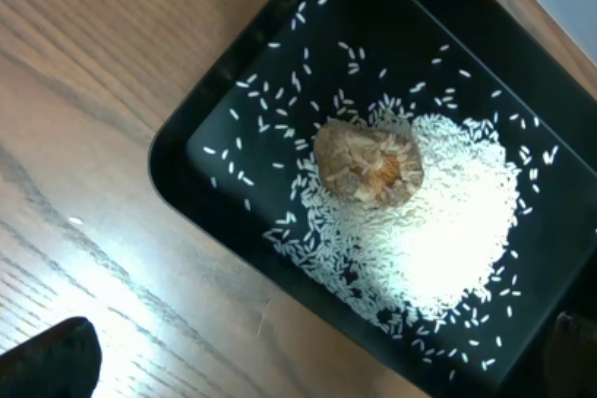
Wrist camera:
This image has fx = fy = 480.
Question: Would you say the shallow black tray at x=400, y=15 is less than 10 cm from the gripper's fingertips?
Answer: no

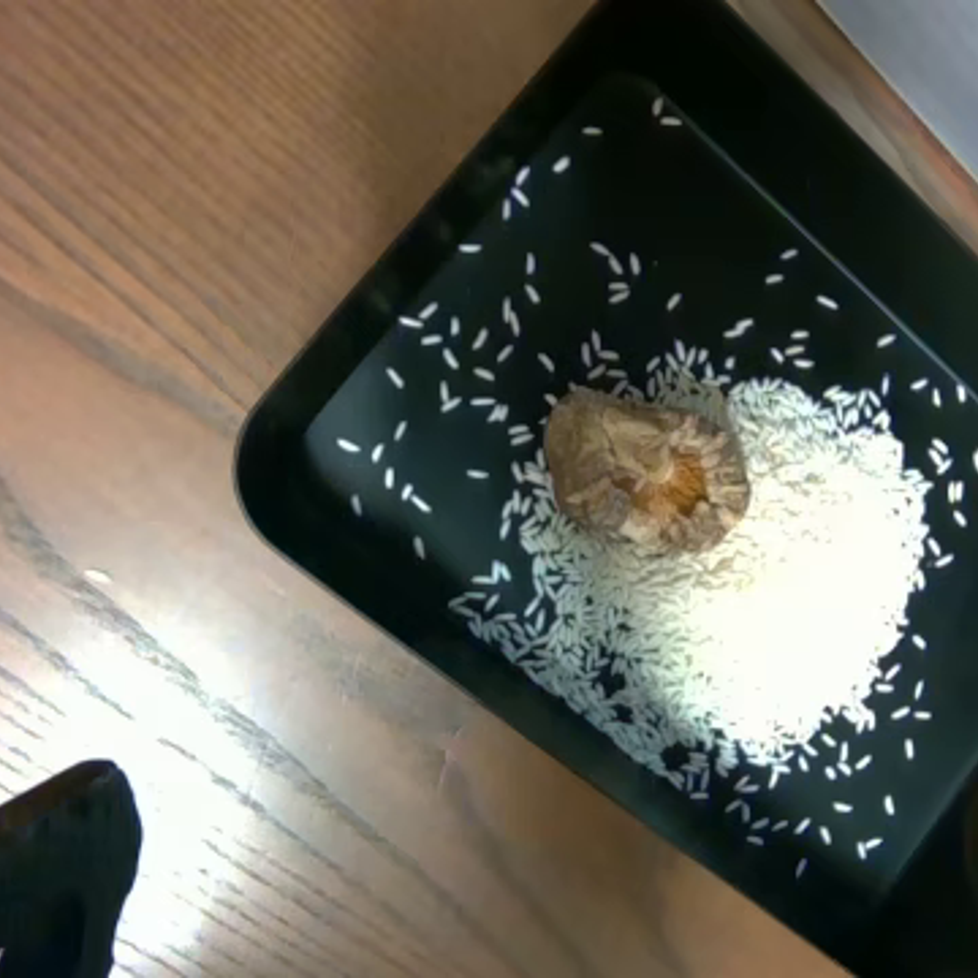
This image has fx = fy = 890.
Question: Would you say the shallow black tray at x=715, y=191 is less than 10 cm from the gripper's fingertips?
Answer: no

